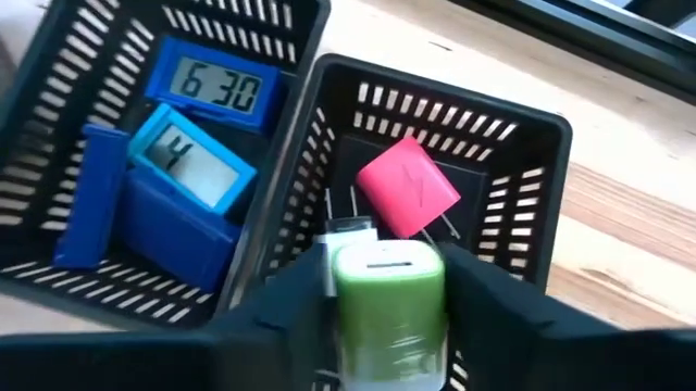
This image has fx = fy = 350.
Is the pink block more than 2 in wide, edge to edge? Yes or no?
no
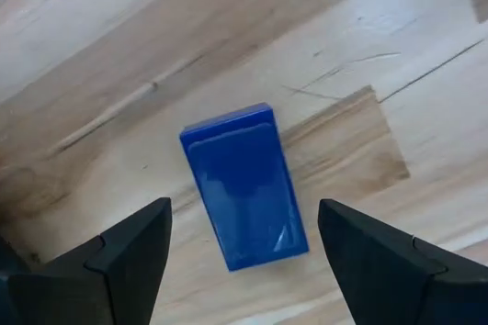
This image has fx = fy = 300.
Is the block more than 2.1 in wide, edge to edge? Yes or no?
no
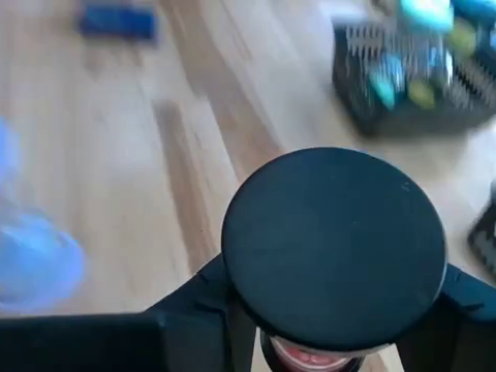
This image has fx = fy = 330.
Is the black cap at column 334, row 247 more than 4 in wide, edge to edge? Yes or no?
no
